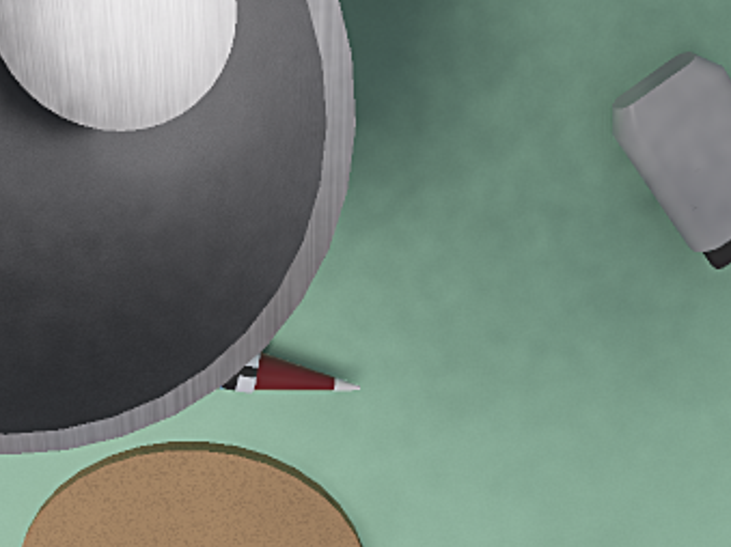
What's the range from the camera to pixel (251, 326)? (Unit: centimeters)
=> 9.4 centimeters
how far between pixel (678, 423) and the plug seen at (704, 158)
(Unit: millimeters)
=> 78 millimeters
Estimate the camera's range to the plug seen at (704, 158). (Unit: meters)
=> 0.188 meters
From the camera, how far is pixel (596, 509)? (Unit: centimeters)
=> 24.0 centimeters
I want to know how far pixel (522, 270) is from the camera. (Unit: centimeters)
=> 20.6 centimeters
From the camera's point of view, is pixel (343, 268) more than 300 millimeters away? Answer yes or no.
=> No
